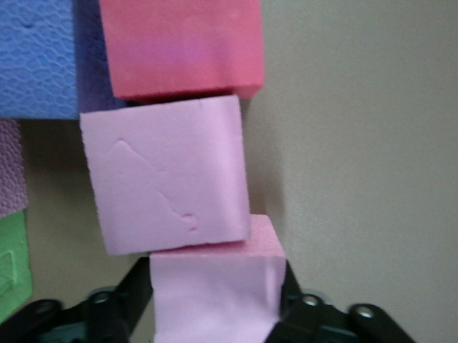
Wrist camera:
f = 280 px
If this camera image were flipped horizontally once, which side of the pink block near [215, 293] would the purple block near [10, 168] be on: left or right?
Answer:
right
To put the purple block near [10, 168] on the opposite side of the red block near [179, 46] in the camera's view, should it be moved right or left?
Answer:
right
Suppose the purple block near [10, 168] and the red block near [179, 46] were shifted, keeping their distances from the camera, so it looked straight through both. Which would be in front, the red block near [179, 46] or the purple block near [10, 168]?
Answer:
the red block
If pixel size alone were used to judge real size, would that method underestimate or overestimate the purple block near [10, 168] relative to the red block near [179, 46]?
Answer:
underestimate
